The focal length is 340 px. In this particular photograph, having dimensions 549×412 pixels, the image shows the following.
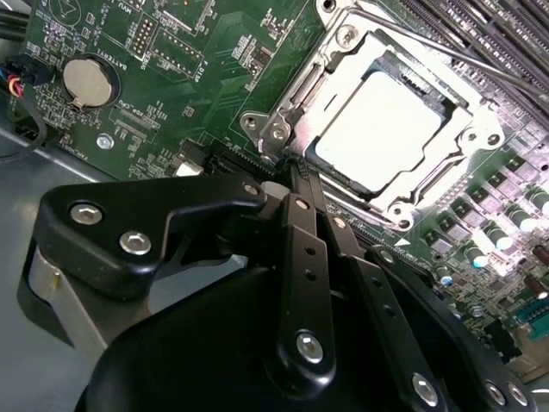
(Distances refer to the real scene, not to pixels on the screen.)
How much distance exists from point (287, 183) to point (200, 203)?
0.185 feet

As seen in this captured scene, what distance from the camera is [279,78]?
0.144 metres

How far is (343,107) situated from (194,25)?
69mm

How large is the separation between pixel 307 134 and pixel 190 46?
0.060 meters

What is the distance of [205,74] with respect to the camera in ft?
0.473

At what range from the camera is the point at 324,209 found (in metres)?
0.132

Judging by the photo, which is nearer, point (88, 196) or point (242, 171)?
point (88, 196)

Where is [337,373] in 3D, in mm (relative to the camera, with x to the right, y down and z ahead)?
(13, 35, 70)

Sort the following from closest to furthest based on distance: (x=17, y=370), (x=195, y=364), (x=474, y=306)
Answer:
1. (x=195, y=364)
2. (x=474, y=306)
3. (x=17, y=370)

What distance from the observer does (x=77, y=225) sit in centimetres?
7.1

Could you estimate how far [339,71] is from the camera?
13.5cm

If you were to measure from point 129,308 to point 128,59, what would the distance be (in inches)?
4.46

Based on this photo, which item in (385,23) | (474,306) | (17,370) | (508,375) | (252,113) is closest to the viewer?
(508,375)

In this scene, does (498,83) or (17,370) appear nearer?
(498,83)

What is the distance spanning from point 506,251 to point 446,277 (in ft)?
0.116

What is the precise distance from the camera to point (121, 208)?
81 mm

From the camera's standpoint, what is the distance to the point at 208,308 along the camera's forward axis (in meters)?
0.072

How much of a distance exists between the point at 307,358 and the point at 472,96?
0.442ft

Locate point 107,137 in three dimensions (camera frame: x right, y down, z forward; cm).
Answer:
(-7.9, -3.2, 15.9)

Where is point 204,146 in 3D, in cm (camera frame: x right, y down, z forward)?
(-3.3, -2.8, 16.1)

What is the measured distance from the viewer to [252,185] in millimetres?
119

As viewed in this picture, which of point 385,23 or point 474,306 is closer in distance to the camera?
point 385,23

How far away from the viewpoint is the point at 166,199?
0.091 meters
